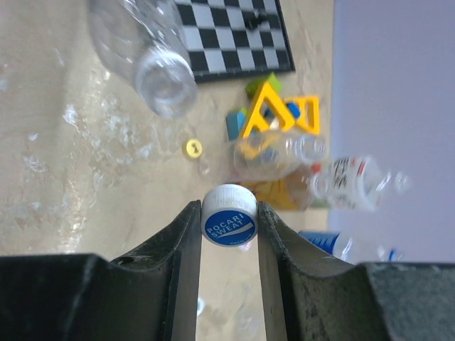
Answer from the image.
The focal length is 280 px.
<question>If the yellow cap at <192, 147> were slid to the chessboard at <226, 51>, which way would it move in the image, down or up?</question>
<answer>Up.</answer>
<question>Destination is the white cap at <229, 205>. Moving the yellow cap at <192, 147> there: closer to the camera or farther from the camera?</question>
<answer>Closer.</answer>
<question>With the bottle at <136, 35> as the goal, is the required motion of the white cap at <229, 205> to the left or to the right in the image?</question>
<answer>Left.</answer>
<question>Which way must the bottle move to reach the chessboard at <226, 51>, left or right?</question>
<answer>Right.</answer>
<question>which way does the yellow cap at <192, 147> move in the image to get to the bottle, up or down?</question>
<answer>Up.</answer>
<question>Is the yellow cap at <192, 147> too wide to be grasped by fingers that can open only to 5 cm?</question>
<answer>No.</answer>
<question>To head to the white cap at <229, 205>, should the bottle move down or up in the image?</question>
<answer>Down.</answer>
